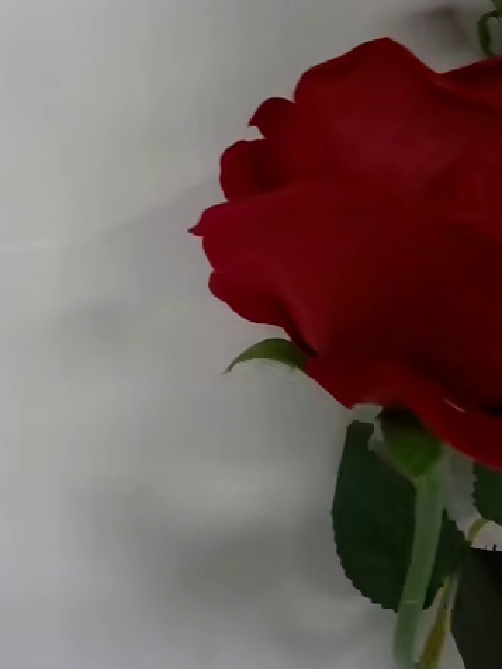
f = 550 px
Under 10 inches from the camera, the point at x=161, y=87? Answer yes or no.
yes

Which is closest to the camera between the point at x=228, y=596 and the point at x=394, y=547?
point at x=394, y=547

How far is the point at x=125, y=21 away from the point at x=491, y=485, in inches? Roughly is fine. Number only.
6

